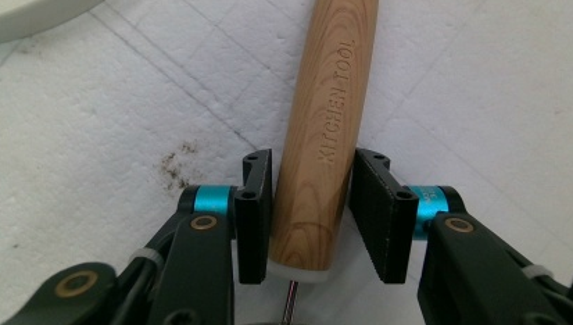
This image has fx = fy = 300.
Query: For the log: distance between the spot at [99, 131] and the handle seen at [322, 99]? Use a full sentence.
Result: The real-world distance between the spot at [99, 131] and the handle seen at [322, 99] is approximately 3 inches.
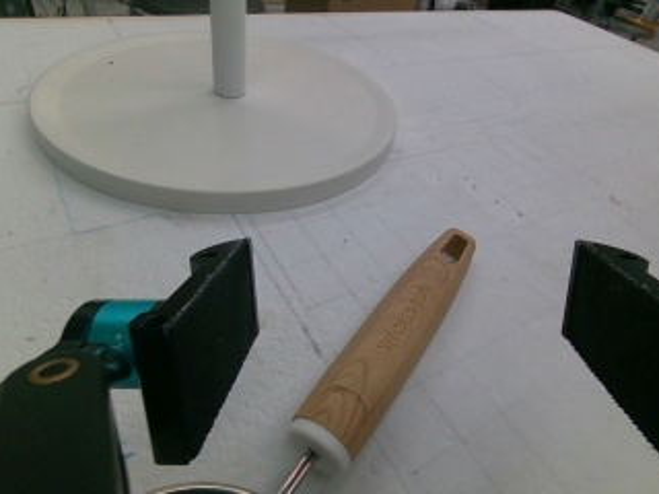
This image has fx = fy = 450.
Query: For the log: distance between the spot at [359, 322] and the spot at [373, 396]? Use a full sentence.
Result: The real-world distance between the spot at [359, 322] and the spot at [373, 396] is approximately 2 inches.
